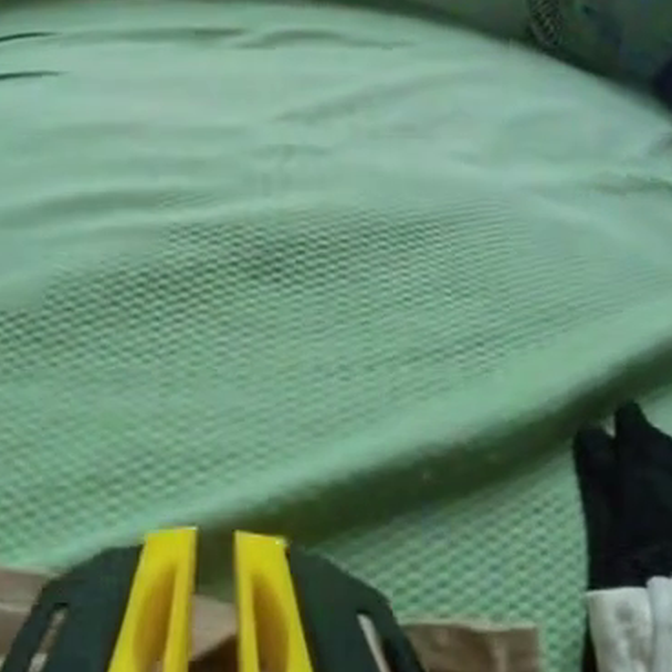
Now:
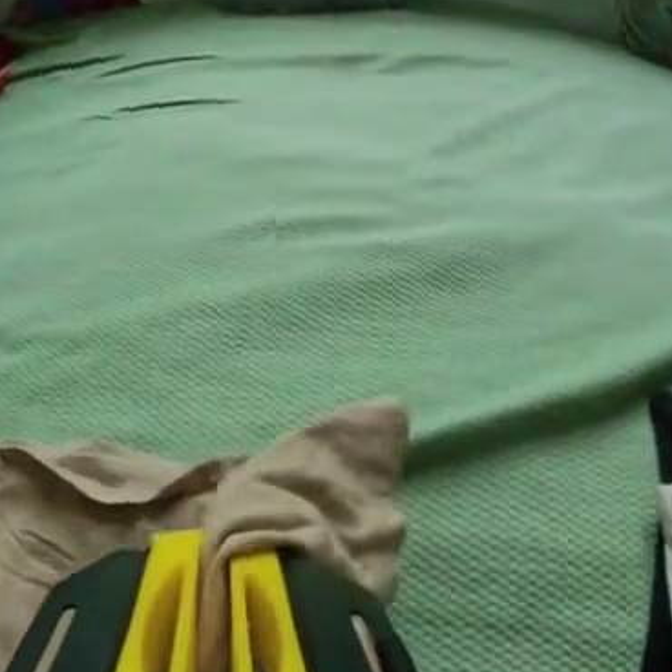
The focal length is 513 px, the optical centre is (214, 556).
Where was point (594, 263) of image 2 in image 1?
[500, 255]
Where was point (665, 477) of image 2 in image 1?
[601, 565]
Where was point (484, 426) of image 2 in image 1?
[326, 504]
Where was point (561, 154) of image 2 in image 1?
[457, 132]
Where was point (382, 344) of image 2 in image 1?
[178, 368]
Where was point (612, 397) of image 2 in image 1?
[534, 445]
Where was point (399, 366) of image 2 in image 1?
[199, 402]
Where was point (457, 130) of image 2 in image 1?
[328, 101]
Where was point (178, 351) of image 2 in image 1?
out of view
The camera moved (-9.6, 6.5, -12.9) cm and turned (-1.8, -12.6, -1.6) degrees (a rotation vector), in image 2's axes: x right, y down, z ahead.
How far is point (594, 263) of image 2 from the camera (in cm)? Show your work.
In image 1: (500, 255)
Lens distortion: too large to triangulate
Depth ~ 36.8 cm
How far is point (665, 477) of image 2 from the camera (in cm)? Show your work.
In image 1: (601, 565)
Lens distortion: too large to triangulate
Depth ~ 29.2 cm
